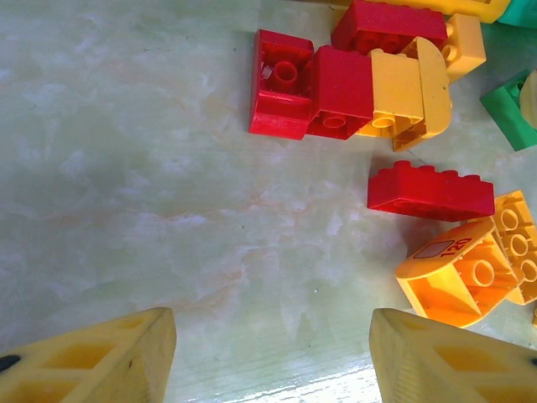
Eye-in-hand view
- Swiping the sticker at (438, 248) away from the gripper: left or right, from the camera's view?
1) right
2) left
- 1) right
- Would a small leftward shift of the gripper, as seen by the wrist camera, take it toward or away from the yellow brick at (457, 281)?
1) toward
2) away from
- 2) away from
